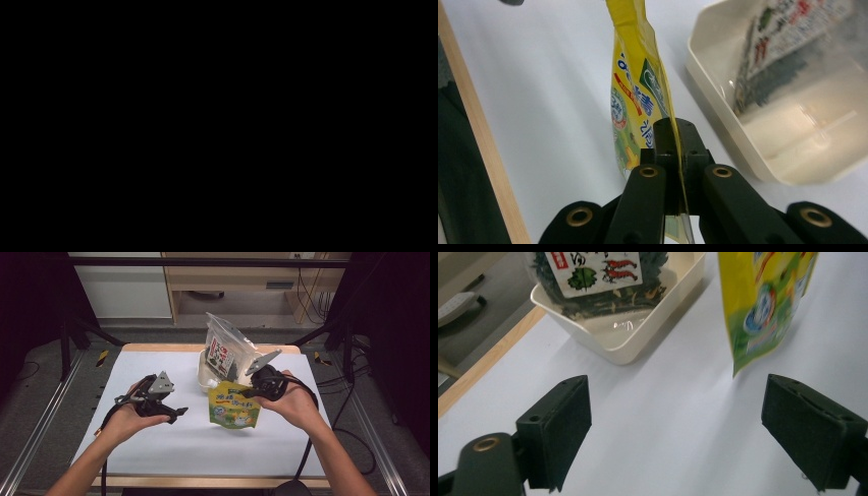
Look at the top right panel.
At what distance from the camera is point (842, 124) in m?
0.281

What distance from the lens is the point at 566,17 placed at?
0.362 meters

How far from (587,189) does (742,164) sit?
0.669 ft

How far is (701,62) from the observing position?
0.341 metres

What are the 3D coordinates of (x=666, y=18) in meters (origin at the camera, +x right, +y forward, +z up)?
(0.024, 0.372, 0.174)

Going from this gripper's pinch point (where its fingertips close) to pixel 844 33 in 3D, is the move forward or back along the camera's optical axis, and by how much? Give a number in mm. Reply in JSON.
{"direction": "forward", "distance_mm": 33}

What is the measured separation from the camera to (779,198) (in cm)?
28.2

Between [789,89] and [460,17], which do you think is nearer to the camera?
[789,89]

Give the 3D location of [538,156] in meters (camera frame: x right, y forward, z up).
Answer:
(-0.146, 0.282, -0.045)

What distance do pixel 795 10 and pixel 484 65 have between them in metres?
0.397

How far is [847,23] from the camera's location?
0.144 m

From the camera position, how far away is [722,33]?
12.99 inches

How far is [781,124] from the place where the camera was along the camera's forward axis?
0.314m

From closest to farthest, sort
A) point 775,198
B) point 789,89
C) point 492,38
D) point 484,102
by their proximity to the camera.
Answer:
1. point 789,89
2. point 775,198
3. point 484,102
4. point 492,38

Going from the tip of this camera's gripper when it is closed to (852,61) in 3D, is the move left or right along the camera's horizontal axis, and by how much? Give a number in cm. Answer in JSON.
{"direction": "right", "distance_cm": 11.7}

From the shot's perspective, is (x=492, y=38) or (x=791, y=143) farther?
(x=492, y=38)

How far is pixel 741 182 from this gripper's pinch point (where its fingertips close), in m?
0.051

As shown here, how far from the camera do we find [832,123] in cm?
29.3

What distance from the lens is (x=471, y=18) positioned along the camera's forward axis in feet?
1.144

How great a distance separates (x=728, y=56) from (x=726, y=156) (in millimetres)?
159

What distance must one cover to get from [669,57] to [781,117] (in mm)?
189

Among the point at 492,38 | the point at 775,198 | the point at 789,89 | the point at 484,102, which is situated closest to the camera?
the point at 789,89

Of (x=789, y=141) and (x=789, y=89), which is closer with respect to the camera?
(x=789, y=89)

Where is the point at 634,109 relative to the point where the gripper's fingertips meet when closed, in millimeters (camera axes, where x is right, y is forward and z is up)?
(-22, 50, 16)

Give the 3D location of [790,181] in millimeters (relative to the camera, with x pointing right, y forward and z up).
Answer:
(182, 290, -79)

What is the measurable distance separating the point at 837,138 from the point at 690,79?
215mm

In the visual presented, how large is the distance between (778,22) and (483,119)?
14.77 inches
